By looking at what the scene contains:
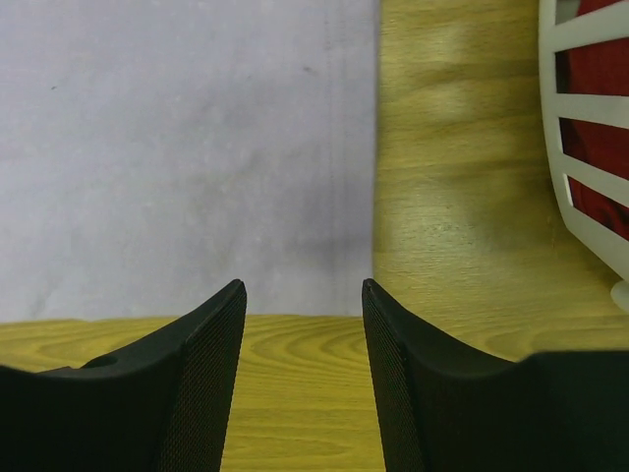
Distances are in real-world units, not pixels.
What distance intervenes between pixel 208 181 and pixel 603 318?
0.698 ft

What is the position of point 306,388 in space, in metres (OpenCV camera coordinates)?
(-0.006, 0.088, 0.226)

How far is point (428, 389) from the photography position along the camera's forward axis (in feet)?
0.201

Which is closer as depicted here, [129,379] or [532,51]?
[129,379]

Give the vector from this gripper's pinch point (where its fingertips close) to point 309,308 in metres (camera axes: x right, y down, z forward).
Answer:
(0.002, 0.018, 0.058)

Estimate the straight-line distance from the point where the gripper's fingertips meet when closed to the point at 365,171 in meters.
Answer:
0.066

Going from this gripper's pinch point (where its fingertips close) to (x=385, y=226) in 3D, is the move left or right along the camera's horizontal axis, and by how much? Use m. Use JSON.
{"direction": "right", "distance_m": 0.040}

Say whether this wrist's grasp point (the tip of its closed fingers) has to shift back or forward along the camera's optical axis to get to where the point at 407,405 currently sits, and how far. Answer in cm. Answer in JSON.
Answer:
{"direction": "back", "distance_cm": 7.3}

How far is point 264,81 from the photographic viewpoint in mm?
170

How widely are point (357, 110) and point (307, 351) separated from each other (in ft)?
0.429

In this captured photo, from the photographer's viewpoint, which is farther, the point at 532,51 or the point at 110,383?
the point at 532,51

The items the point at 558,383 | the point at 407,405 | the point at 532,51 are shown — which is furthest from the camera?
the point at 532,51

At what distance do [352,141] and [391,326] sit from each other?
10.4 centimetres

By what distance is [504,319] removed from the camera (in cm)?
20.1

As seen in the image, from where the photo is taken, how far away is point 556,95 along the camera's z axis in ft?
0.441

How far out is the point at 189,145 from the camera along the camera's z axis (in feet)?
0.597

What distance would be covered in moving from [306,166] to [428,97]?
6.2 centimetres

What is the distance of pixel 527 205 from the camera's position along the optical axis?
180 mm

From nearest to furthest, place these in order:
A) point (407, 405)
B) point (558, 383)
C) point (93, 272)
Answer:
point (558, 383) < point (407, 405) < point (93, 272)

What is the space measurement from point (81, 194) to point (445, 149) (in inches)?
7.09

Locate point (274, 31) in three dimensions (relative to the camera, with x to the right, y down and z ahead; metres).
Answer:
(-0.018, -0.087, 0.163)

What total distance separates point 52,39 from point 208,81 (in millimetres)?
72

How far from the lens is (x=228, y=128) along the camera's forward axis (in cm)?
17.8

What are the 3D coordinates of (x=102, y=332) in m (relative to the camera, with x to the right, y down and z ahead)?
(-0.125, 0.055, 0.222)

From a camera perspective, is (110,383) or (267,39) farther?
(267,39)

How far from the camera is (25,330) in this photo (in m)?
0.226

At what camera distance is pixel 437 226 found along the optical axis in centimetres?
18.7
